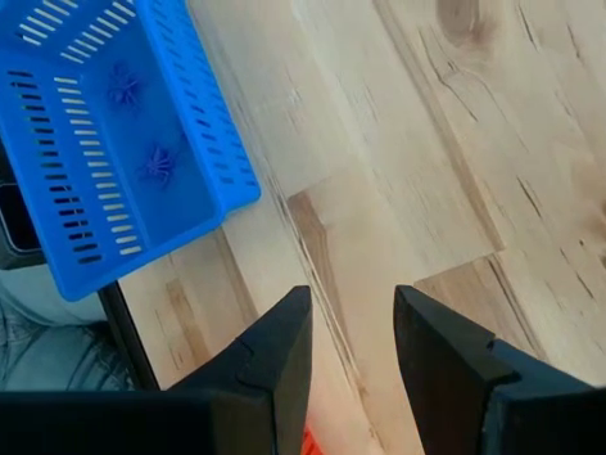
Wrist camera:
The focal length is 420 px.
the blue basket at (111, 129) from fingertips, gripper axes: Left: 141mm, up: 24mm and forward: 170mm.
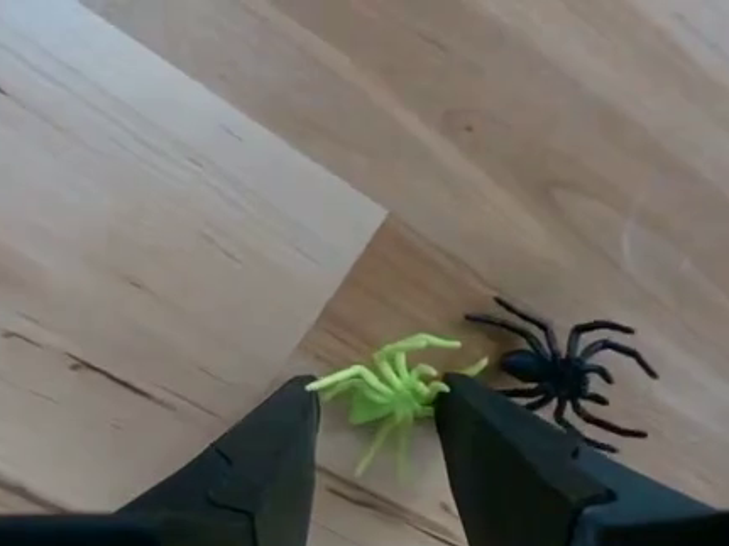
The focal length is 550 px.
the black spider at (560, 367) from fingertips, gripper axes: Right: 33mm, up: 8mm and back: 3mm.
